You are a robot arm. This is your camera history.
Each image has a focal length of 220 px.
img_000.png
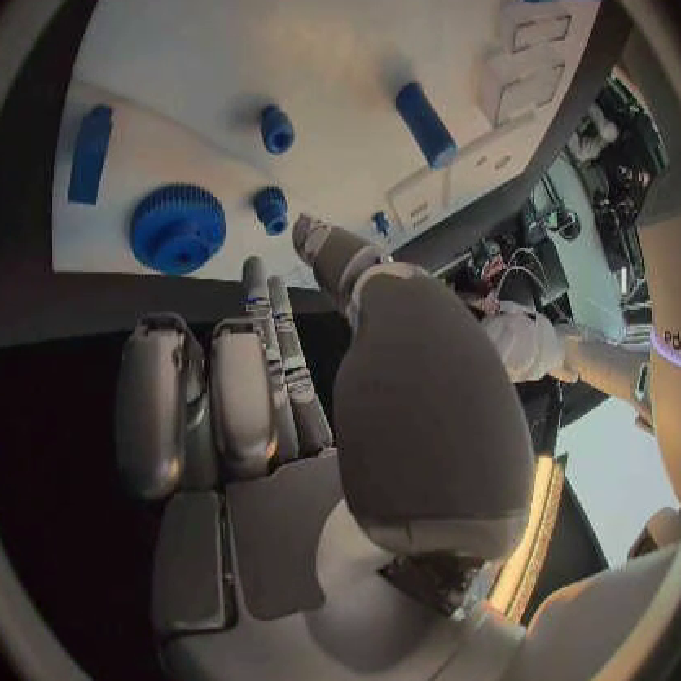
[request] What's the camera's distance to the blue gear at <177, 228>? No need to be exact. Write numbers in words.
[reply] Ten centimetres.
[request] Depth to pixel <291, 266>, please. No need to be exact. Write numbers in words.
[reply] Twenty-four centimetres.
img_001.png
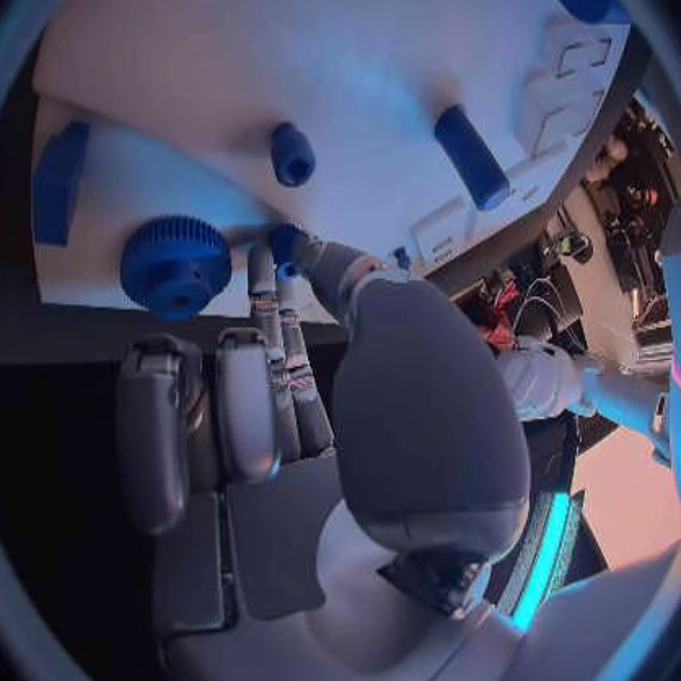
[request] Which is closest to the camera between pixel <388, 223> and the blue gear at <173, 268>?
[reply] The blue gear at <173, 268>.
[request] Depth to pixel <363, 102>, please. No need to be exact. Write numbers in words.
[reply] Six centimetres.
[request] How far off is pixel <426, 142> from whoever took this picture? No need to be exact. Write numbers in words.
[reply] Nine centimetres.
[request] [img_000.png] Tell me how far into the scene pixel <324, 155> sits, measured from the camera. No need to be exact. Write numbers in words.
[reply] Twelve centimetres.
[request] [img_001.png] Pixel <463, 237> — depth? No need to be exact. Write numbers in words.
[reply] Twenty-two centimetres.
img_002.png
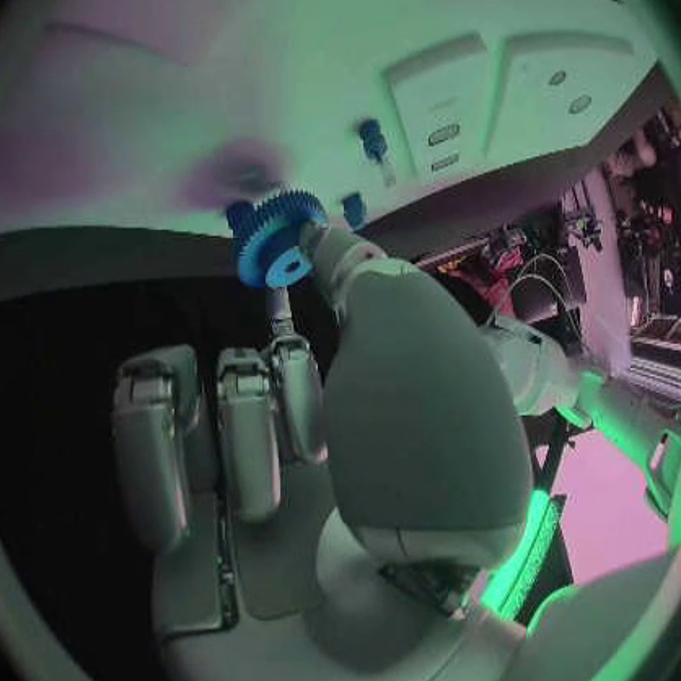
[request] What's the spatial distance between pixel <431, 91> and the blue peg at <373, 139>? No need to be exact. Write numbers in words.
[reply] Four centimetres.
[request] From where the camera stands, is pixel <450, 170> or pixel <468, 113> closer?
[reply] Pixel <468, 113>.
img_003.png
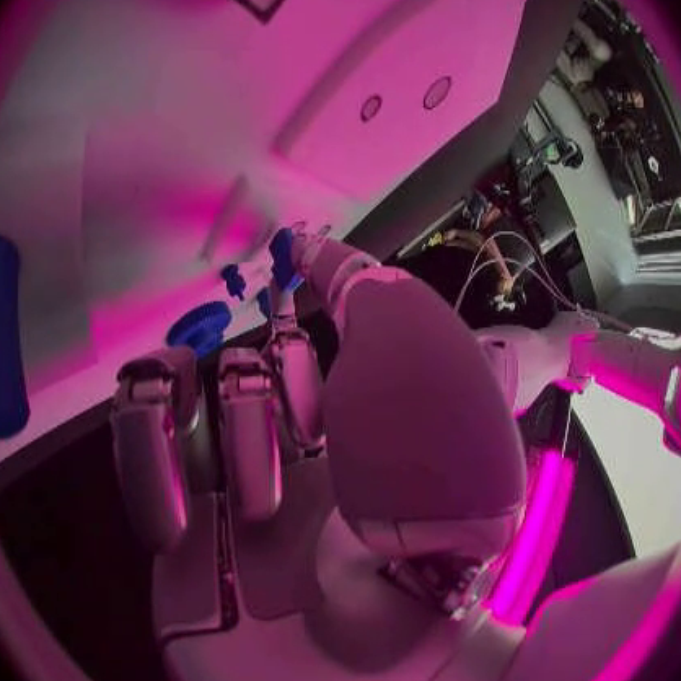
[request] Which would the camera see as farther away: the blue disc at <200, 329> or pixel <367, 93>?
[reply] The blue disc at <200, 329>.
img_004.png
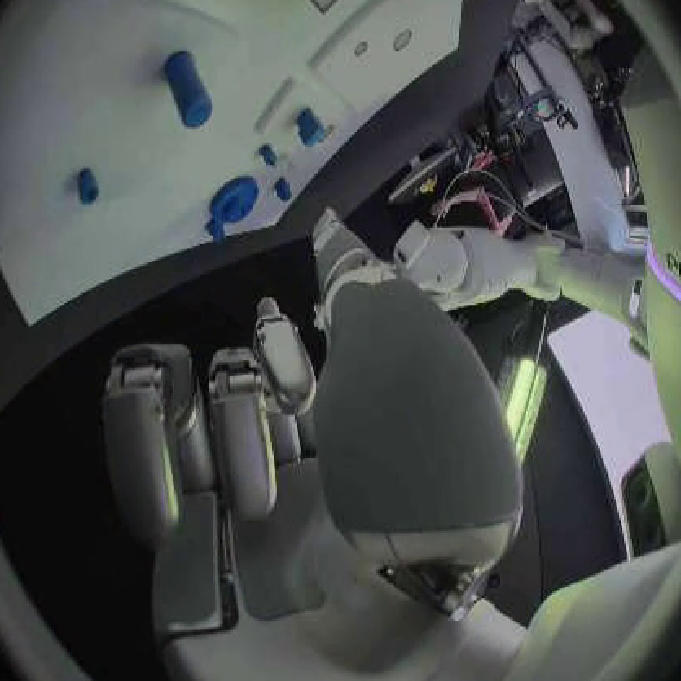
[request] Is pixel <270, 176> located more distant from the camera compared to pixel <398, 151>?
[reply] No.
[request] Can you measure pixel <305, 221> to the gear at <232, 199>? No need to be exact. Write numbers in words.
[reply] Thirty centimetres.
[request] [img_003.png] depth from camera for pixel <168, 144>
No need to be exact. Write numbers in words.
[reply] Four centimetres.
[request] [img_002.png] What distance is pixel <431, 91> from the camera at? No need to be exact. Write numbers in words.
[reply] Eight centimetres.
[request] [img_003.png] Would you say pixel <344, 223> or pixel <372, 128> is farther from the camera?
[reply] Pixel <344, 223>.
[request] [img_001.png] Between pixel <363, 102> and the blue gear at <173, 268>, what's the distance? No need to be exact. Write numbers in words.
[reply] Ten centimetres.
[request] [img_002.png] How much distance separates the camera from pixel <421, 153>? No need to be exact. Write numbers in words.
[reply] Thirteen centimetres.
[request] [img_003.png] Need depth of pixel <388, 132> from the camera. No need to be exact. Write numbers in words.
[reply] Ten centimetres.
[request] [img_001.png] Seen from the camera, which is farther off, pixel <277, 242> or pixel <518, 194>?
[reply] Pixel <518, 194>.
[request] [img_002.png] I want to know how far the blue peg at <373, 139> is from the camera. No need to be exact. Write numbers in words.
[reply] Eleven centimetres.
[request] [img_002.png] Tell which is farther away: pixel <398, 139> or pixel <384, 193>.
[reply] Pixel <384, 193>.
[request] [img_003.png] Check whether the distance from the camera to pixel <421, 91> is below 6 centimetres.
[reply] No.
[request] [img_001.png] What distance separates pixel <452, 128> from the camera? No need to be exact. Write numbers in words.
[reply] Seven centimetres.
